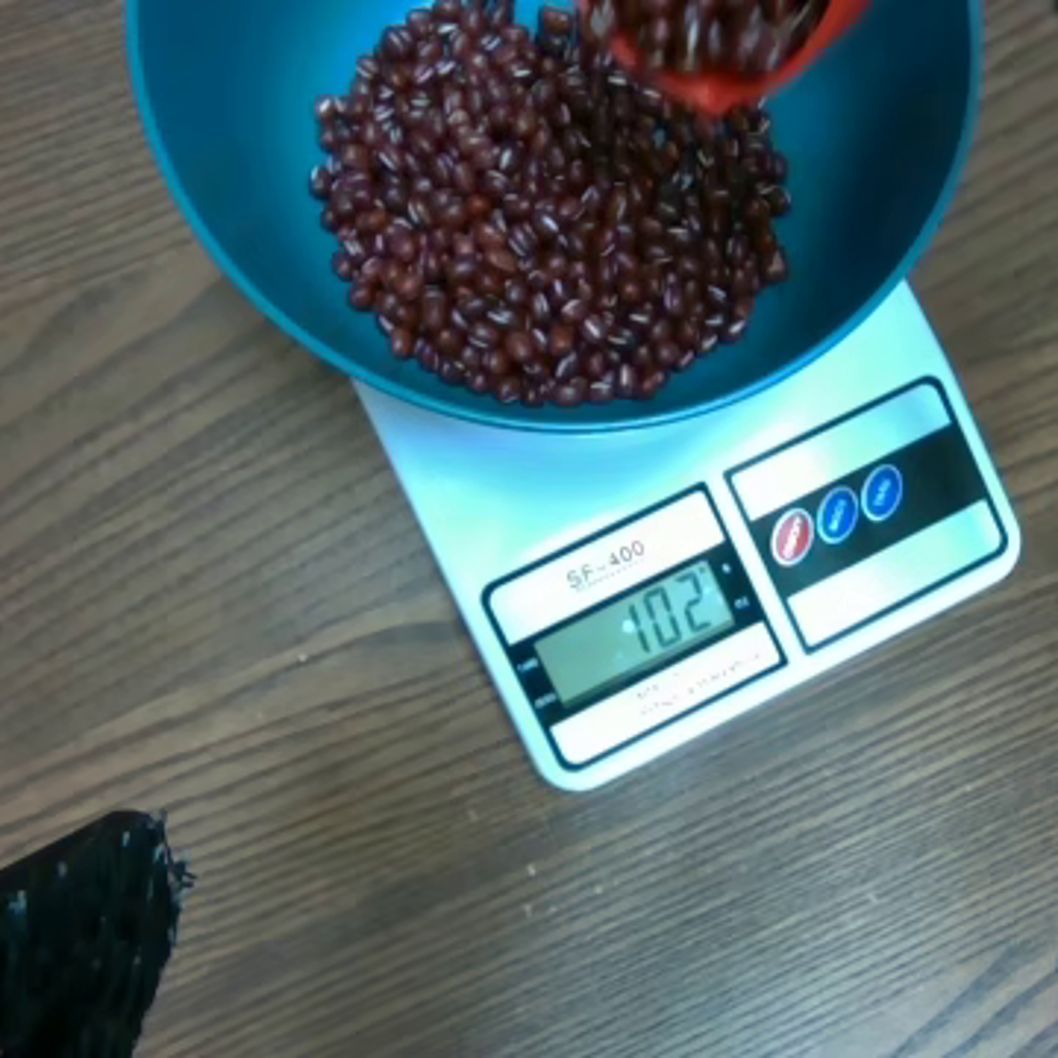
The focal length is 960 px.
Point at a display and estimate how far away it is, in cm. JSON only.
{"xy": [659, 618], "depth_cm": 26.0}
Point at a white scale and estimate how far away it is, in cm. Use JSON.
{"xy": [680, 559], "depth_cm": 26.0}
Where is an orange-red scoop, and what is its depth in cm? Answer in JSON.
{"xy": [712, 92], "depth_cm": 16.4}
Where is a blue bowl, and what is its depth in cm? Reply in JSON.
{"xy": [236, 60], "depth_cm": 21.1}
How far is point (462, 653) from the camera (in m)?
0.272
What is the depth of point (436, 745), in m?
0.269
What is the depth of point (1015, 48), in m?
0.307
